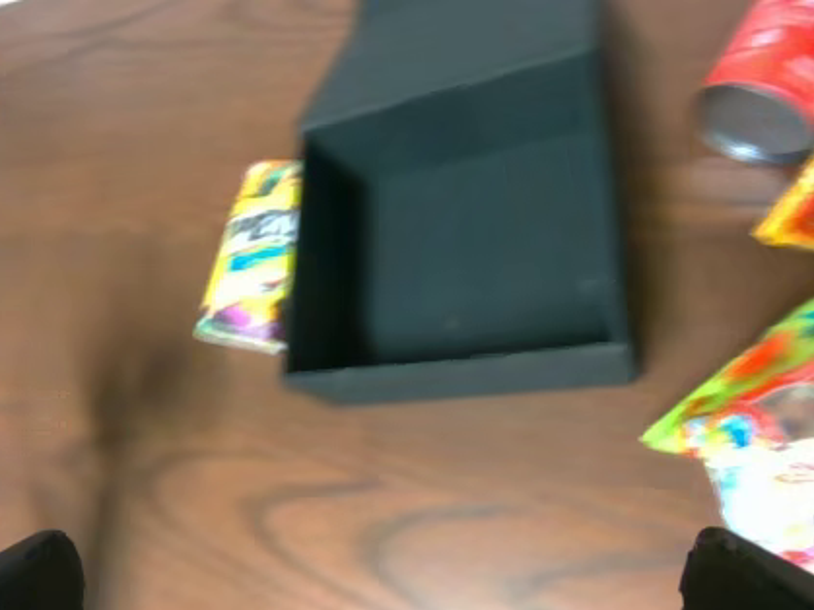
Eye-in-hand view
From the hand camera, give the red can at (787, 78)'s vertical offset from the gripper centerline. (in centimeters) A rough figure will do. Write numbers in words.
Up six centimetres
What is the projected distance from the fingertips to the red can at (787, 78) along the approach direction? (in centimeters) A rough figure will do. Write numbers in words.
Twenty-seven centimetres
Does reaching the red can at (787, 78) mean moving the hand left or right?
Right
